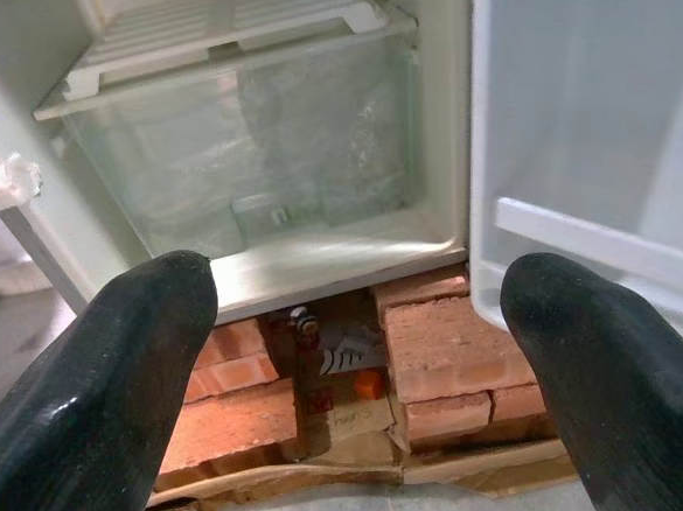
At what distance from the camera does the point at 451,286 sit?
0.564m

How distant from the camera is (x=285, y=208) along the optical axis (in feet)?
1.897

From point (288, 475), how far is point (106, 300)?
0.585 m

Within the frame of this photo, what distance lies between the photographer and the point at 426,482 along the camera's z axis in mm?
574

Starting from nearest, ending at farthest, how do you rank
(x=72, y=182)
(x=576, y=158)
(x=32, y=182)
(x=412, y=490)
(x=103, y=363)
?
(x=103, y=363) → (x=576, y=158) → (x=32, y=182) → (x=72, y=182) → (x=412, y=490)

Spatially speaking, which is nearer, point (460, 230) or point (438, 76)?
point (438, 76)

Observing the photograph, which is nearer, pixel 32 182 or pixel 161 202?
pixel 32 182

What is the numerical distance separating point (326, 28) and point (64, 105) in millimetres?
260

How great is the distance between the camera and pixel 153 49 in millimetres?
451

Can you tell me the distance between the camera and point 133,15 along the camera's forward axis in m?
0.586

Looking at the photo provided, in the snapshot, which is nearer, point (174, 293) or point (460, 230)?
point (174, 293)

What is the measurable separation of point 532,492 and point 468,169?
1.319 ft

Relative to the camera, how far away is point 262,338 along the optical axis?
1.997ft

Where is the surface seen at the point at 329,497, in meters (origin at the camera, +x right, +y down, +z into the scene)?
(-0.016, 0.309, 0.606)

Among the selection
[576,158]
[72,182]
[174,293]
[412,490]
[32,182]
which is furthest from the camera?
[412,490]

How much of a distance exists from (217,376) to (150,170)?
28.7 centimetres

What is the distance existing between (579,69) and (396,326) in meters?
0.325

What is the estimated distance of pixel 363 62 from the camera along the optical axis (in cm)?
47.5

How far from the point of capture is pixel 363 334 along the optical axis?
2.536ft

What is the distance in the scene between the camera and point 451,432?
0.563 m

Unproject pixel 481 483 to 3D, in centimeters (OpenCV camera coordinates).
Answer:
(17.1, 27.9, 58.3)

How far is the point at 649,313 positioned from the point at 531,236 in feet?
0.972

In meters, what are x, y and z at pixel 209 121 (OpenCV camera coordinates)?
(-0.137, -0.139, 0.486)
